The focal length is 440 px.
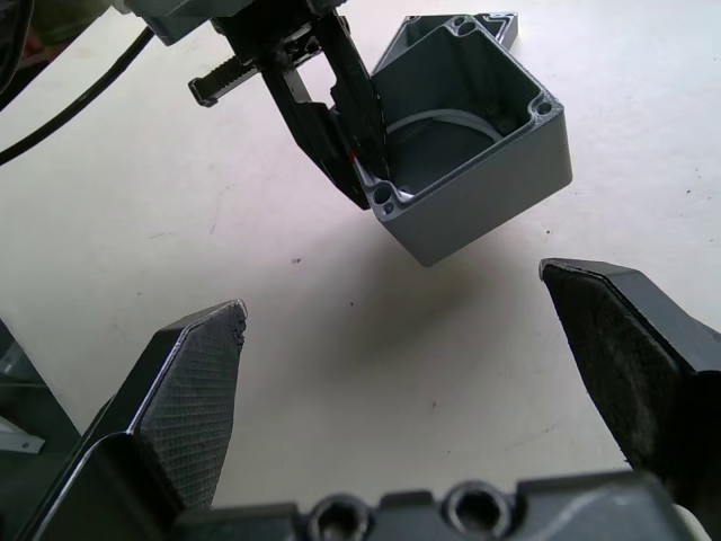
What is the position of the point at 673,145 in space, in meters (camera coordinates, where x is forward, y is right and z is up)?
(0.193, 0.137, 0.054)

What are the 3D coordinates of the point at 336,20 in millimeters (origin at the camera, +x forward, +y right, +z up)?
(157, -10, 89)

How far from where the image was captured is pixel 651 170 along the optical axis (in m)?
0.19

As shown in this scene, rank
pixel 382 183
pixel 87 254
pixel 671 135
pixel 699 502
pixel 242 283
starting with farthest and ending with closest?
pixel 87 254, pixel 242 283, pixel 671 135, pixel 382 183, pixel 699 502

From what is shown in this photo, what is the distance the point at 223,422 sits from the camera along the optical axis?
8.5 centimetres

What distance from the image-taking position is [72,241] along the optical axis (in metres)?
0.32

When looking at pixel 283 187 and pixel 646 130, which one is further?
pixel 283 187

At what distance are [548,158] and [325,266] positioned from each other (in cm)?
12.4

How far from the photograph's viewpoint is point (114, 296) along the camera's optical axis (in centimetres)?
27.8

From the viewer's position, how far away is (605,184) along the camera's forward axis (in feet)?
0.63

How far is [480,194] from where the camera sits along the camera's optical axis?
13.9 centimetres

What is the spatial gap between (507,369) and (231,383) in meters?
0.11

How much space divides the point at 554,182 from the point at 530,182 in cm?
1.0

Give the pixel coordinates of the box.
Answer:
(473, 145)

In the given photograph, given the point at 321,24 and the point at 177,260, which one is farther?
the point at 177,260

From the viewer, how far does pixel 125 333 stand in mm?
257

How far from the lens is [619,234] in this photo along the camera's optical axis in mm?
179

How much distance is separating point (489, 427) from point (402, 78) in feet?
0.48

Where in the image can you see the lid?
(497, 25)
